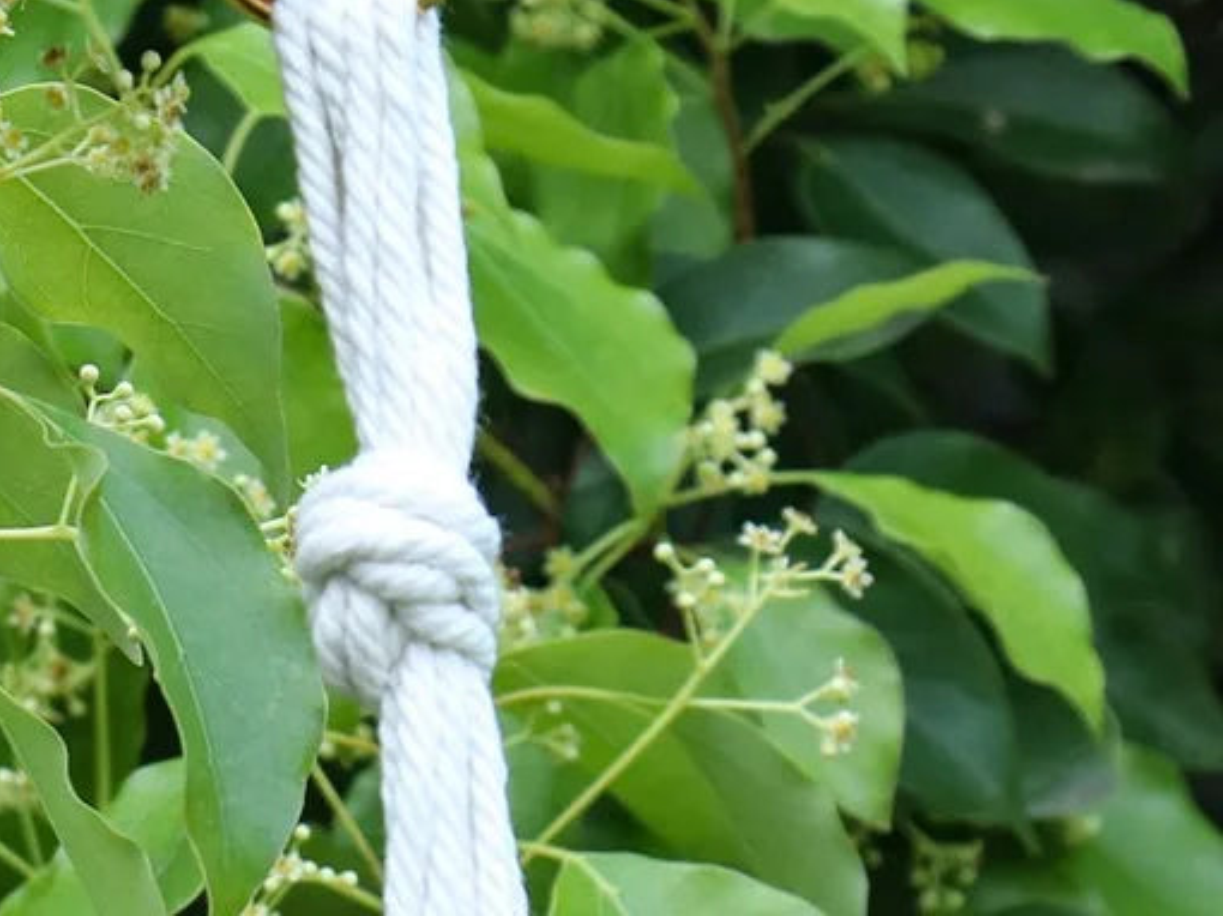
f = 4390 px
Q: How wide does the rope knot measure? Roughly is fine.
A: roughly 3 centimeters
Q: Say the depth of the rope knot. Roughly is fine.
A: roughly 58 centimeters
